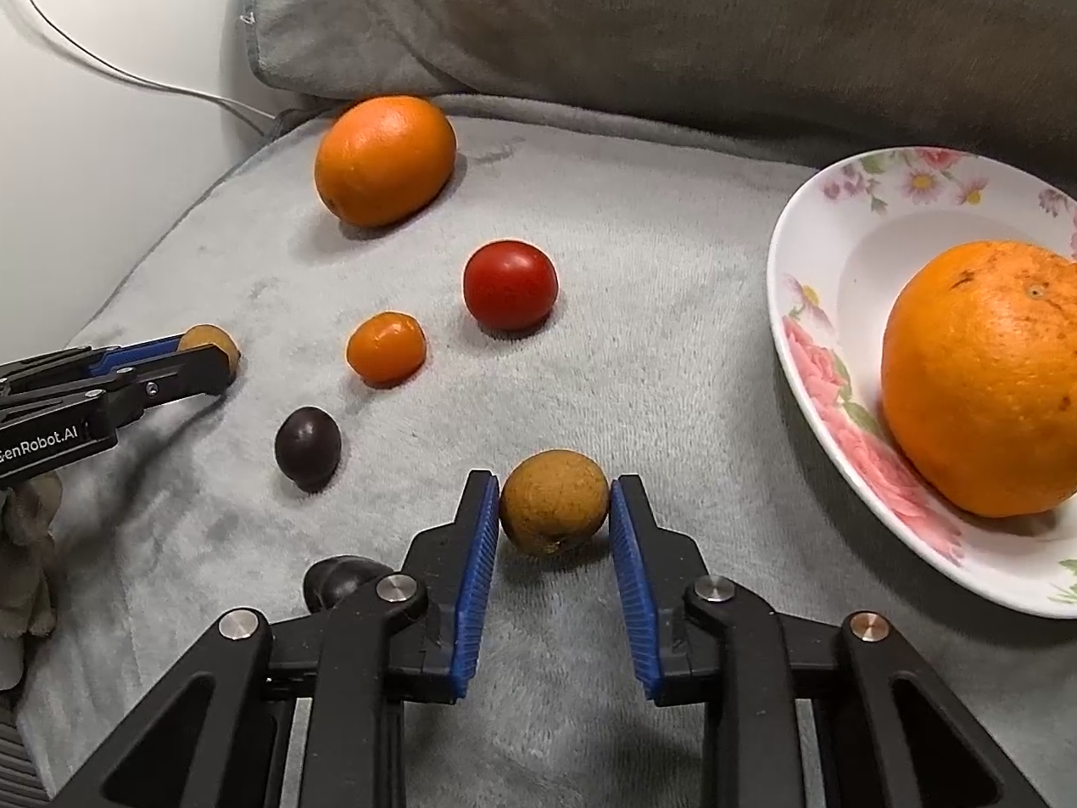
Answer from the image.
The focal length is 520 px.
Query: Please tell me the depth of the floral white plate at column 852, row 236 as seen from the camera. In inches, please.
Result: 6.1 in
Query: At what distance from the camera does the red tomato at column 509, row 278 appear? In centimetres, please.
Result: 16.8 cm
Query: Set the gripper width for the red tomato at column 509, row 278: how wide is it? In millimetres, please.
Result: 32 mm
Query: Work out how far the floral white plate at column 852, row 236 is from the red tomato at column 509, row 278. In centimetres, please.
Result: 11.9 cm
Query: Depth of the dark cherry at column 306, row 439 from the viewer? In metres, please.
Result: 0.151 m
